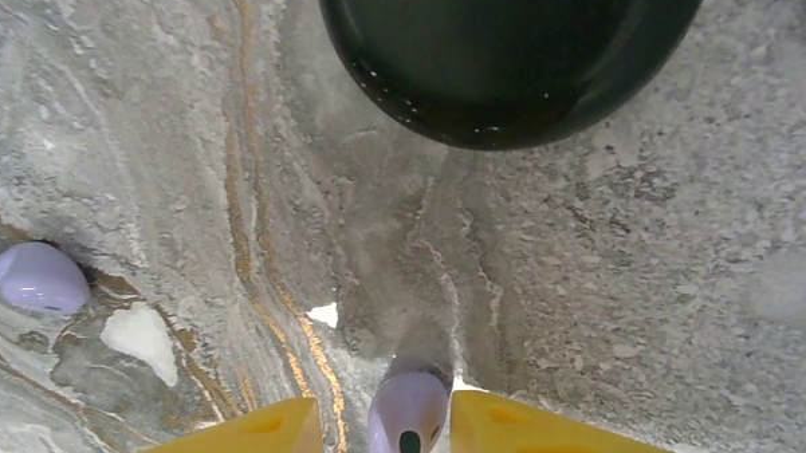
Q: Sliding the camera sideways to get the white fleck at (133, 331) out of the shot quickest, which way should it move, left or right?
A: Right.
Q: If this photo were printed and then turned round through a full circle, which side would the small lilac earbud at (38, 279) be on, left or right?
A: Left.
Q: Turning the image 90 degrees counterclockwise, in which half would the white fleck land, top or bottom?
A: Bottom.
